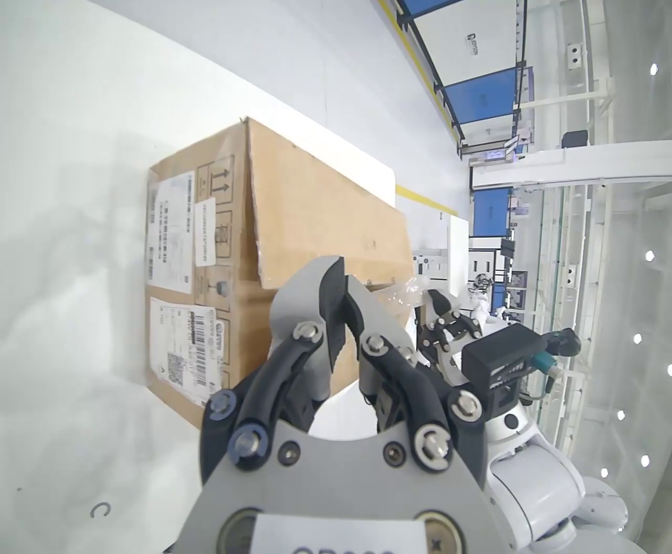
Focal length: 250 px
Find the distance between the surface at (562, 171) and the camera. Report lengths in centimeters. 463.6 cm
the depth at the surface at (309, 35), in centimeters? 129.2 cm
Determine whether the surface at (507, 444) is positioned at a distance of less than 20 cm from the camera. No
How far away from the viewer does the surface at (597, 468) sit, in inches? 190.6 in
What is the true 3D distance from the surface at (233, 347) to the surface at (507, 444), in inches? 11.1 in
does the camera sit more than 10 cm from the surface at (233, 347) Yes
